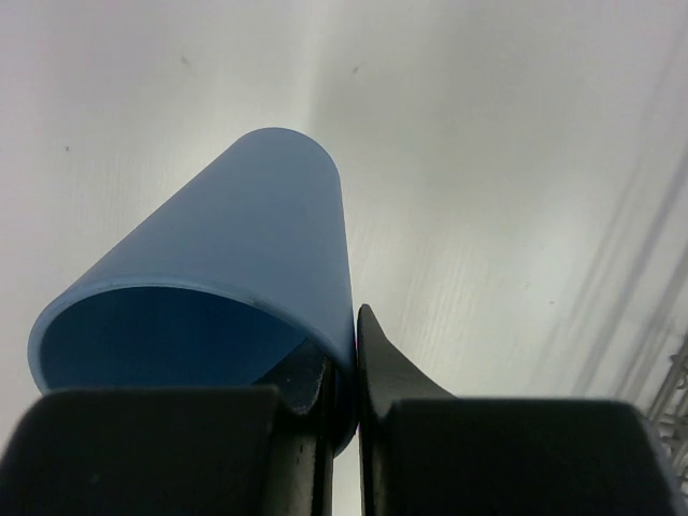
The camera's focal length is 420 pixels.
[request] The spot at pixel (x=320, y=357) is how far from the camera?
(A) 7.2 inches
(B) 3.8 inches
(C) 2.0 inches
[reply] (B)
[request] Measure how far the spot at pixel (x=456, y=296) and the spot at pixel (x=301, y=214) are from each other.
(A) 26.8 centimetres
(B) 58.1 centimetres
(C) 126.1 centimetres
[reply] (A)
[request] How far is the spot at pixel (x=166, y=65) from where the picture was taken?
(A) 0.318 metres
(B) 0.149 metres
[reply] (A)
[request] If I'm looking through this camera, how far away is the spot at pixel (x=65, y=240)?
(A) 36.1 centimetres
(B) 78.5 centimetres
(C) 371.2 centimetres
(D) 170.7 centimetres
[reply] (A)
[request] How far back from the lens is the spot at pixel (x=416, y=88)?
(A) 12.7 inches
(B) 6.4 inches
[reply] (A)
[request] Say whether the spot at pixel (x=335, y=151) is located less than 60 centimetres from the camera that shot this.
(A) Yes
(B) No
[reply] (A)
